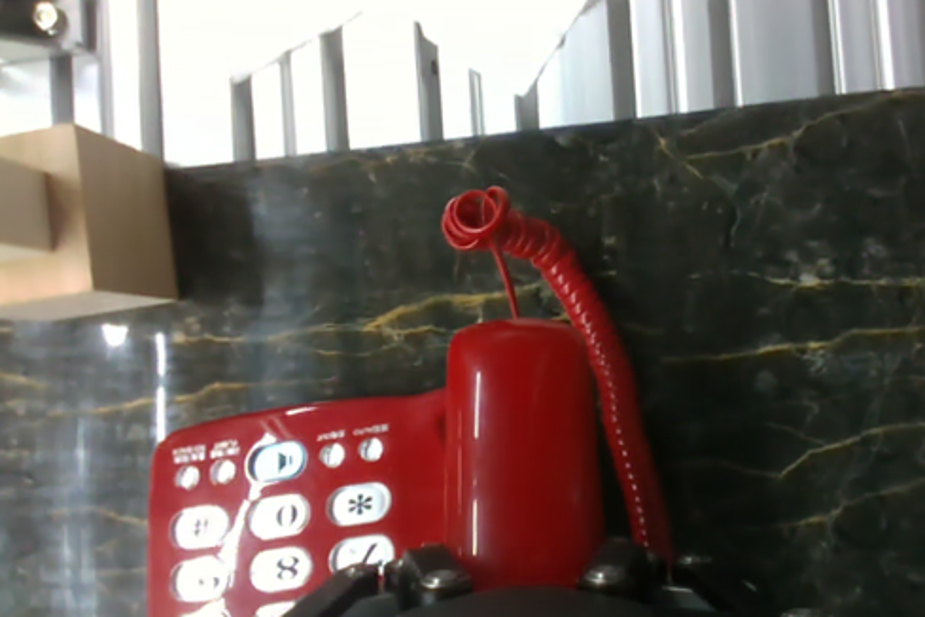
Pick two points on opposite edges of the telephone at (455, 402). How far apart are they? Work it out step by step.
Real span ≈ 18.4 cm
Edges: (151, 467), (628, 366)
Apparent span = sqrt((628 - 151)^2 + (467 - 366)^2) = 488 px
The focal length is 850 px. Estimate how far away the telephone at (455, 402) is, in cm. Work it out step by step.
Depth = focal length * real span / apparent span = 850 * 18.4 / 488 = 32.0 cm
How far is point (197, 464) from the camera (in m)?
0.321
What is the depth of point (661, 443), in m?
0.332
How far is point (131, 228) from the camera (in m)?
0.324
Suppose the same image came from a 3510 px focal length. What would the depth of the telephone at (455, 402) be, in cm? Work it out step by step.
Depth = focal length * real span / apparent span = 3510 * 18.4 / 488 = 132.3 cm
